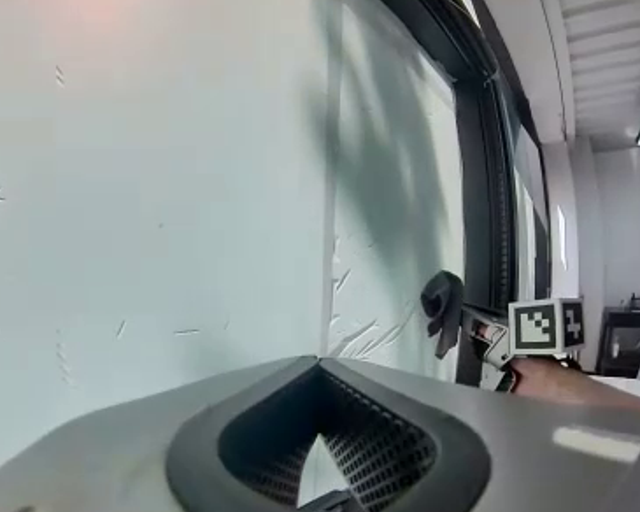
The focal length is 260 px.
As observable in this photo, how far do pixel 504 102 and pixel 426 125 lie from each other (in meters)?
0.302

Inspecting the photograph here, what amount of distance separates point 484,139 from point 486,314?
1.225 feet

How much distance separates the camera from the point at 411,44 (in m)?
0.399

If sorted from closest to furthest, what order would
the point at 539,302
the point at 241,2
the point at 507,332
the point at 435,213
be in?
the point at 241,2 < the point at 539,302 < the point at 507,332 < the point at 435,213

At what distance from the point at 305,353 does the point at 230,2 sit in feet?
1.111

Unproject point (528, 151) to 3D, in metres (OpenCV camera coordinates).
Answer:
(1.571, -0.743, 1.604)

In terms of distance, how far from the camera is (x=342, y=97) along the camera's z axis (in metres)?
0.272

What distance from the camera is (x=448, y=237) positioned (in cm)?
46.3

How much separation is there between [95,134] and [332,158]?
0.209 m

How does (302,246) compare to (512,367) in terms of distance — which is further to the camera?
(512,367)

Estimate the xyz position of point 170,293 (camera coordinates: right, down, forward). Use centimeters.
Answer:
(-10.0, 2.7, 16.4)

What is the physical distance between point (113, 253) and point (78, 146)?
0.071m

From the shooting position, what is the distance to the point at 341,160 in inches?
10.67

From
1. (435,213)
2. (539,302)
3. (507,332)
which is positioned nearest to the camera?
(539,302)

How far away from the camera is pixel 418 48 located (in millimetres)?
418

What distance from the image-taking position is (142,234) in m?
0.150

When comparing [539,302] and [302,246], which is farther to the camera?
[539,302]

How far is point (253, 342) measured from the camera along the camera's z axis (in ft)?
0.681

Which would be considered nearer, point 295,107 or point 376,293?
point 295,107

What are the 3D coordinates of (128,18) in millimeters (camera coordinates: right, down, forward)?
(-140, -171, 121)

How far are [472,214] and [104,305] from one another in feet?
1.943

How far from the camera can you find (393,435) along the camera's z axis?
7.2 cm

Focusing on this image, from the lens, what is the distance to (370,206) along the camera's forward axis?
0.305 m
